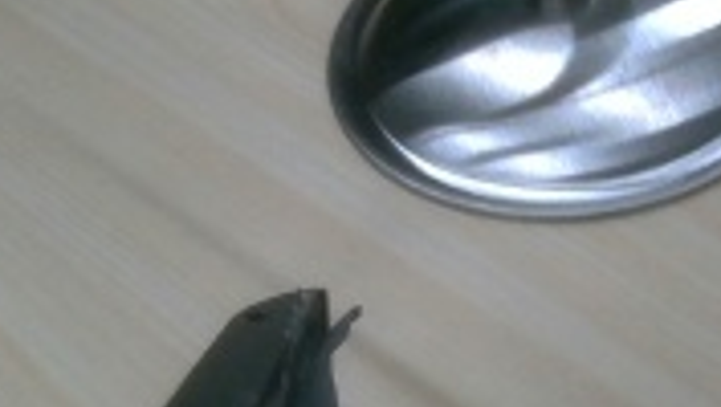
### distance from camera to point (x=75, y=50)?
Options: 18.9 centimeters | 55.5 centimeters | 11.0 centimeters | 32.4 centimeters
32.4 centimeters

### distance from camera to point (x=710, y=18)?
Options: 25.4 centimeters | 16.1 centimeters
25.4 centimeters

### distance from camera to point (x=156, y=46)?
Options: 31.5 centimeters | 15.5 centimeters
31.5 centimeters

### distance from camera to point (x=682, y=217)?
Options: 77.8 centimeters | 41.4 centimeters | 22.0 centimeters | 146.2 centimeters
22.0 centimeters

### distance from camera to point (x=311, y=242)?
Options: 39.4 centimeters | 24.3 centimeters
24.3 centimeters

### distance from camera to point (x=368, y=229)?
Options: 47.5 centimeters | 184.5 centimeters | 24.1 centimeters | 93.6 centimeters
24.1 centimeters

